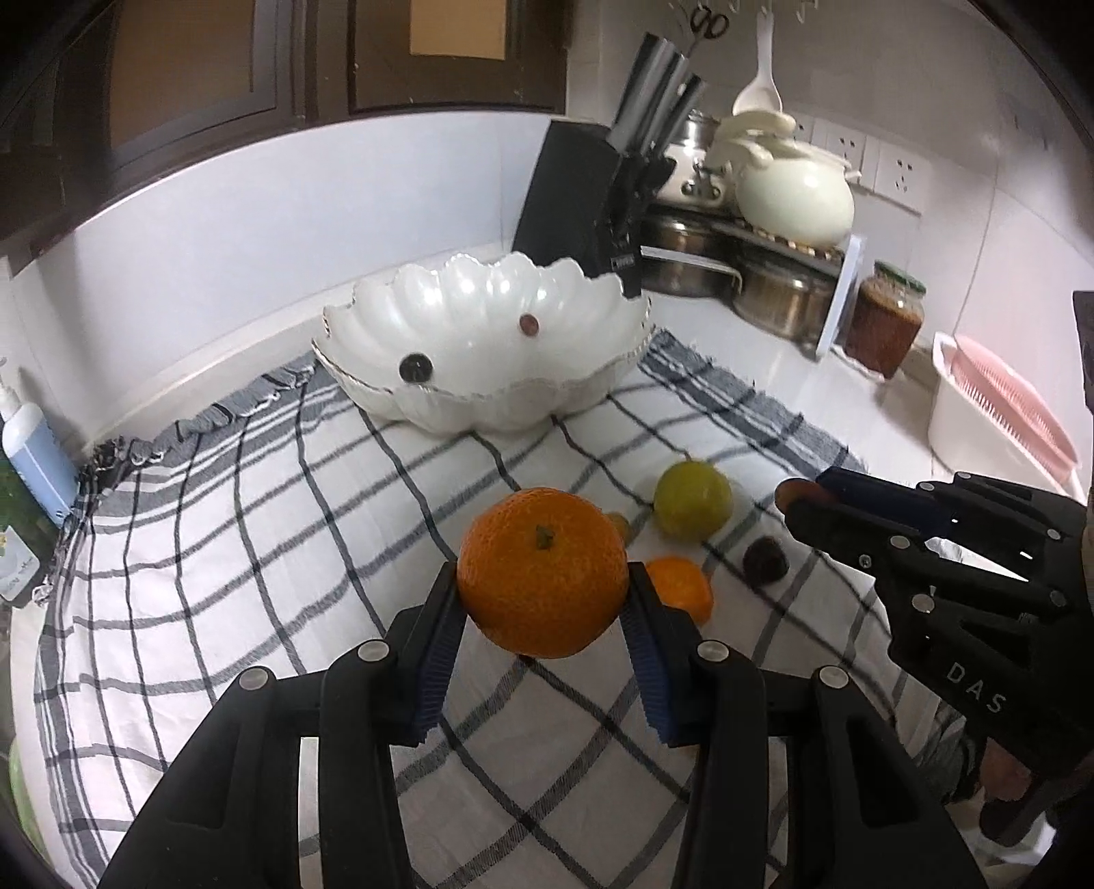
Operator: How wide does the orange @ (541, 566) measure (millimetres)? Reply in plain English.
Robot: The orange @ (541, 566) is approximately 43 millimetres in width.
